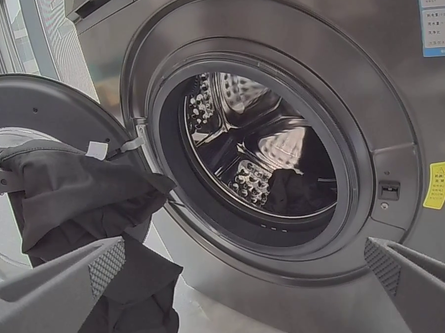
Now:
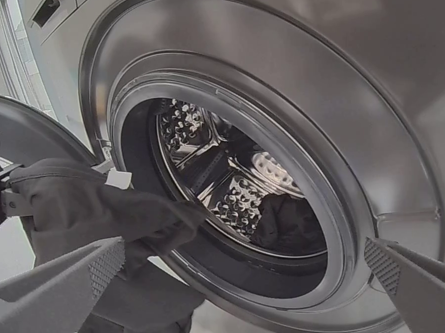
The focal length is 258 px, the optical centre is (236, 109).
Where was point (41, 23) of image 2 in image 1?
[84, 14]
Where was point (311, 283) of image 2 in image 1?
[319, 230]
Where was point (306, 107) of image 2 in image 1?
[322, 72]
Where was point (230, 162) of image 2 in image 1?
[238, 148]
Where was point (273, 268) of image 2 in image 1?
[284, 228]
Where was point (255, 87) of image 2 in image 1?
[286, 61]
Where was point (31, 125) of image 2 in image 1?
[72, 102]
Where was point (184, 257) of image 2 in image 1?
[206, 223]
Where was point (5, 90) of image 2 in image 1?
hidden
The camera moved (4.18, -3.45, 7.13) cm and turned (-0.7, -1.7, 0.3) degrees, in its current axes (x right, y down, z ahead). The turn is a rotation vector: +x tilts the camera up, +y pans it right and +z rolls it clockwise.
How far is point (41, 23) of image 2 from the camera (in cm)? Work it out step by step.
Same point in image 1: (84, 14)
Lens distortion: too large to triangulate
Depth ≈ 31.5 cm
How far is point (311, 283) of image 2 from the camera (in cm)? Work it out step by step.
Same point in image 1: (319, 230)
Lens distortion: too large to triangulate
Depth ≈ 25.6 cm
